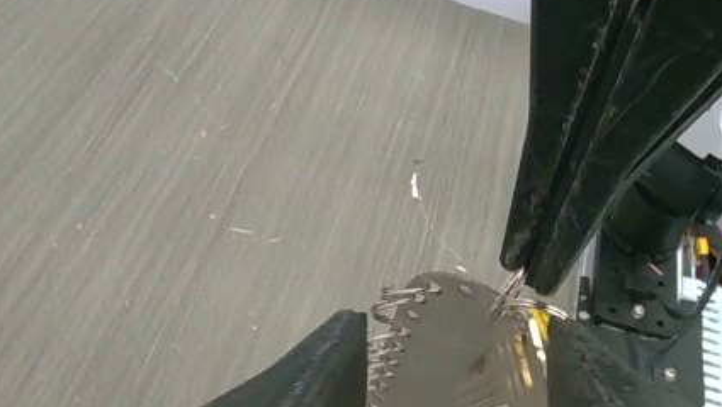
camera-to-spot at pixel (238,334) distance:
516 mm
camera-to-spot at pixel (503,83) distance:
730 mm
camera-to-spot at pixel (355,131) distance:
660 mm
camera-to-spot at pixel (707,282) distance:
536 mm
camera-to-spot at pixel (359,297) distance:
546 mm
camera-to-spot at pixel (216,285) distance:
540 mm
